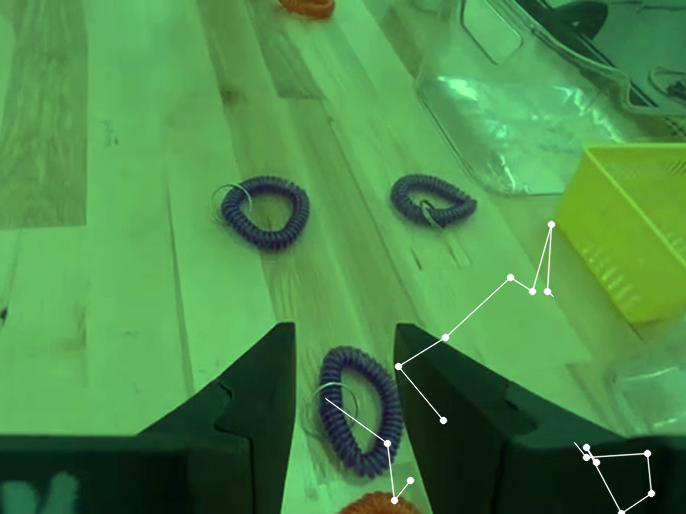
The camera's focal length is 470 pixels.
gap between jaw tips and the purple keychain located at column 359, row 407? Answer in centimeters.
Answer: 11.2 cm
